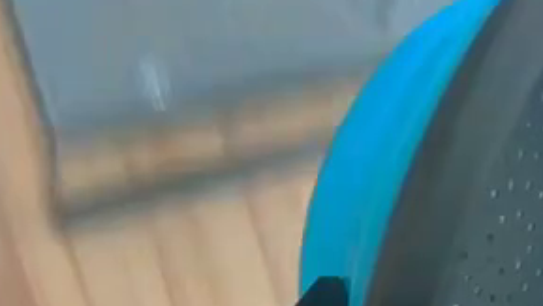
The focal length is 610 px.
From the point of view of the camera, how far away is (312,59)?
385mm

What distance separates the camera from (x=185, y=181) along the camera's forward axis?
13.08 inches

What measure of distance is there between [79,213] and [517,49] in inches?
10.75

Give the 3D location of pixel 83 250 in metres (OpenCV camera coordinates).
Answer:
(-0.093, 0.049, 0.303)

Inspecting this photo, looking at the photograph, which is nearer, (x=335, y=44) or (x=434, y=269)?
(x=434, y=269)

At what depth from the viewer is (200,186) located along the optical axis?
0.334m

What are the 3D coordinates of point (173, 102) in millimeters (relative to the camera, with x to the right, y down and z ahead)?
(-53, -27, 343)

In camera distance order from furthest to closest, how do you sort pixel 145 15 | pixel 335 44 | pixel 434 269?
pixel 335 44, pixel 145 15, pixel 434 269

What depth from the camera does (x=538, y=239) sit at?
157mm

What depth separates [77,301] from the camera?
0.295 meters

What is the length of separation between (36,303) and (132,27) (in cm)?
15.6

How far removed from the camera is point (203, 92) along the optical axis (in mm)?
351

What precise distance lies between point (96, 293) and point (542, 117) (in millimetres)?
228

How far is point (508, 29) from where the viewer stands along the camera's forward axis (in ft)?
0.221

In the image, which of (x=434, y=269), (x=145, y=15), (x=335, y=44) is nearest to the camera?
(x=434, y=269)

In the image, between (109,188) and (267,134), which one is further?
(267,134)

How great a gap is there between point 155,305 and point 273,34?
17.6 cm

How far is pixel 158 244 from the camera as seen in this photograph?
31.7cm

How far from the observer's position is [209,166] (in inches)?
13.37

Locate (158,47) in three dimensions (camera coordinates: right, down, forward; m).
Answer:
(-0.062, -0.058, 0.349)

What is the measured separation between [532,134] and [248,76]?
0.231 meters

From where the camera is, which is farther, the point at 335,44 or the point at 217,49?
the point at 335,44

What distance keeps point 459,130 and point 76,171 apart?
0.897 feet
